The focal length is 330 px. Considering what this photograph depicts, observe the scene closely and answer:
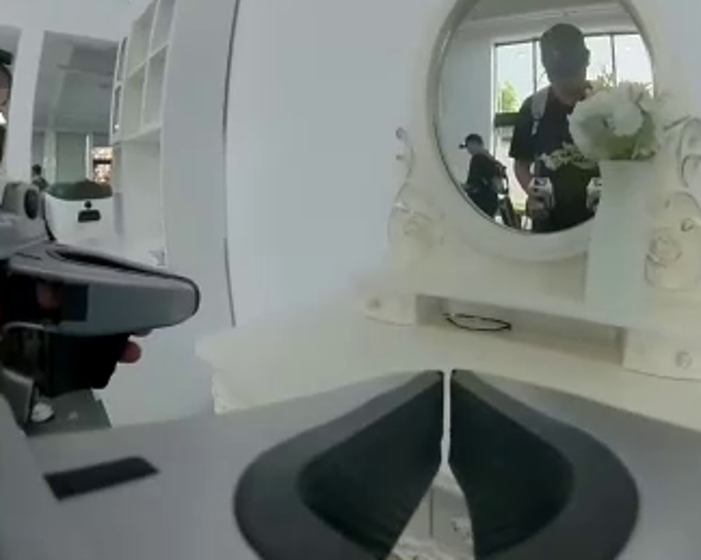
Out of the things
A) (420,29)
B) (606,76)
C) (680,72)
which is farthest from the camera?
(420,29)

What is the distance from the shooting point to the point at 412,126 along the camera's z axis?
25.51 inches

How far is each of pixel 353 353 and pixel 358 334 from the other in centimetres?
6.9

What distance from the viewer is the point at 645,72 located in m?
0.319

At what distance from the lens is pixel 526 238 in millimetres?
537

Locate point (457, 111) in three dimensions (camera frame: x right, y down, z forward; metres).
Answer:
(0.210, -0.351, 0.589)

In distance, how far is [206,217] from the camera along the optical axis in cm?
125.4

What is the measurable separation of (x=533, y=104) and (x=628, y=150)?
25.0 centimetres

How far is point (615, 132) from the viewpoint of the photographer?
27.4cm

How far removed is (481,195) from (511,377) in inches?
14.09

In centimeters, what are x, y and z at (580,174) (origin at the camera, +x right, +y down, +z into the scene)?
(39.9, -17.9, 45.2)

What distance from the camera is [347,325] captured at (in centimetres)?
68.9

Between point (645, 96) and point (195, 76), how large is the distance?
4.425ft

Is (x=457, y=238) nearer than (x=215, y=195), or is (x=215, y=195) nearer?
(x=457, y=238)

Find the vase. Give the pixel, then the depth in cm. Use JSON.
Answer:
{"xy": [615, 187], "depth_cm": 34.8}

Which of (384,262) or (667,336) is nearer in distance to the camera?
(667,336)

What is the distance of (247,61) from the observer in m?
1.047

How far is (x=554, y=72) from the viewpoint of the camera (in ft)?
1.430

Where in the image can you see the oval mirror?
(544, 113)
